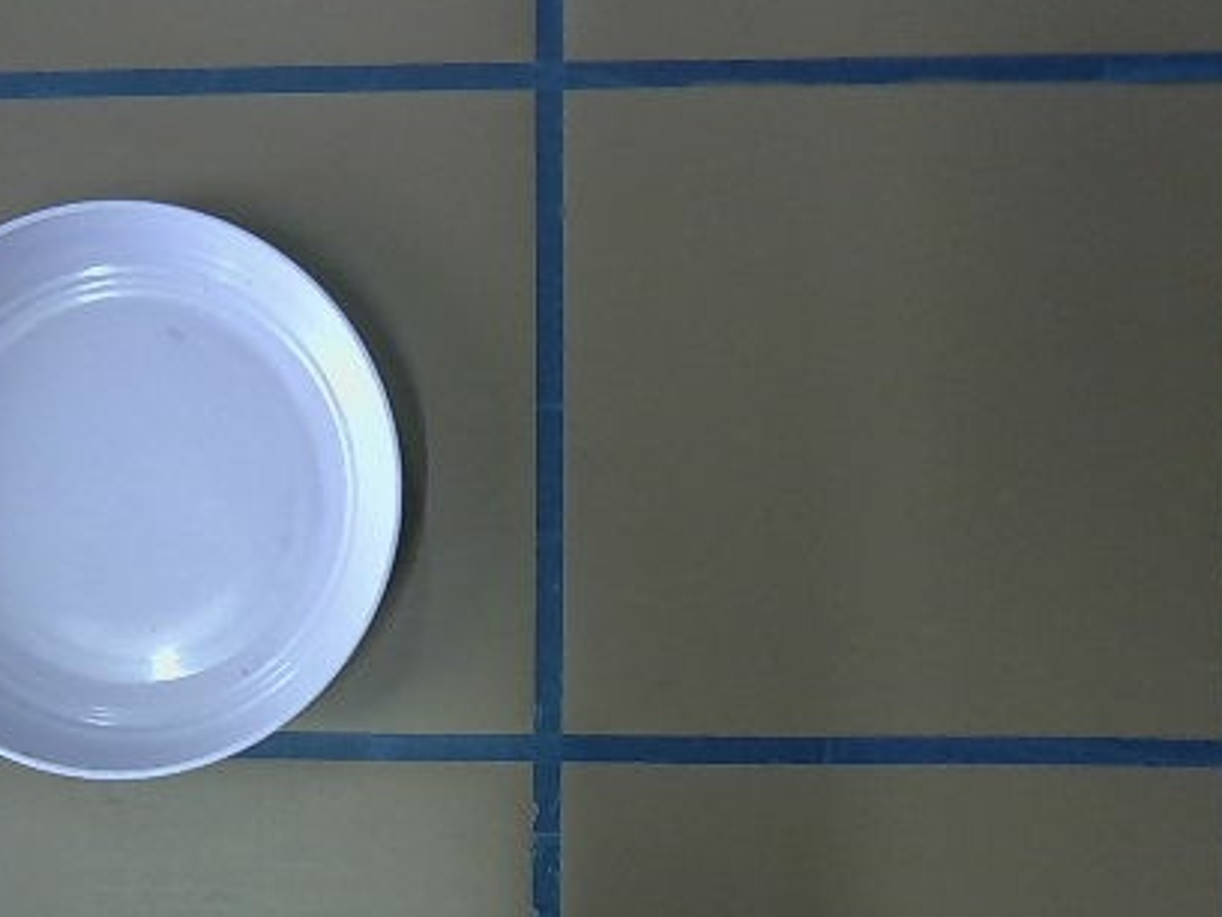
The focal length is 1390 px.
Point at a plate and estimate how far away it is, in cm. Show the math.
Position in the image: (118, 465)
Edges: (116, 202), (116, 777)
Span in the image = 777 - 202 = 575 px
Real span: about 19.6 cm
Depth = focal length * real span / span in the image = 1390 * 19.6 / 575 = 47.4 cm
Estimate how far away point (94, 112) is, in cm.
49.5
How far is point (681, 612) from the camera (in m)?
0.485
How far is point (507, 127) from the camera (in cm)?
48.7
